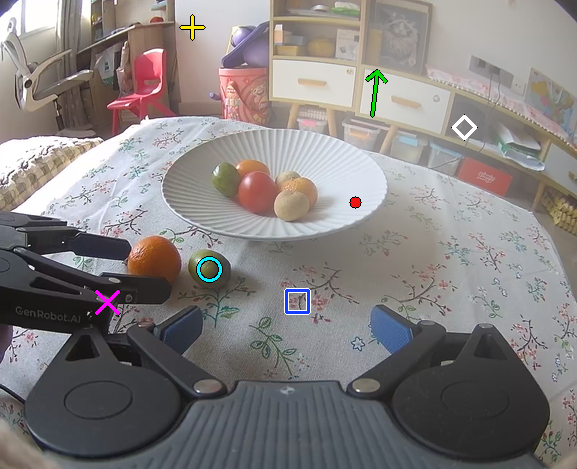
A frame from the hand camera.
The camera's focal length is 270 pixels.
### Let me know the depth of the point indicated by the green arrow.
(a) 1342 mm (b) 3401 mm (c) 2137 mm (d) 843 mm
(d)

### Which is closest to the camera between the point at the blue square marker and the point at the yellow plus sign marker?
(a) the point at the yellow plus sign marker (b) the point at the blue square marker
(b)

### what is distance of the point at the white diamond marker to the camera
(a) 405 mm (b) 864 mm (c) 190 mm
(b)

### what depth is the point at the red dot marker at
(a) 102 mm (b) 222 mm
(b)

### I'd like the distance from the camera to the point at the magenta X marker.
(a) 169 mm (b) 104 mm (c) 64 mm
(b)

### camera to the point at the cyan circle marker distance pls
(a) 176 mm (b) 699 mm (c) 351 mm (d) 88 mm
(a)

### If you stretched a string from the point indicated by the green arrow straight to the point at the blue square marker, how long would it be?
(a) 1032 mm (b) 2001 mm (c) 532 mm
(a)

